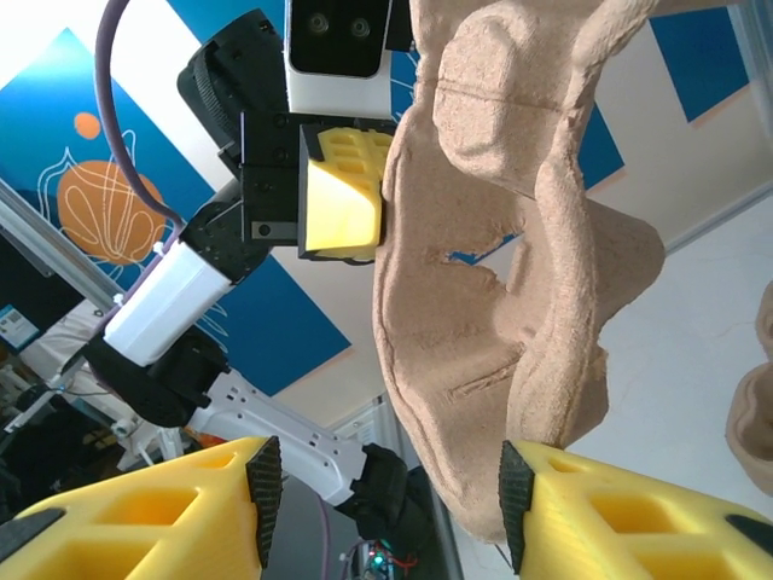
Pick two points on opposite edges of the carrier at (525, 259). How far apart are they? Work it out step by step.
Real size ≈ 8.2 cm
Endpoints: (385, 238), (655, 279)
Size in pixels = √((655 - 385)² + (279 - 238)²) = 273 px
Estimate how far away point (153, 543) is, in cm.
5.8
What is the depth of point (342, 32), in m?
0.201
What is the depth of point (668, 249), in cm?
76.2
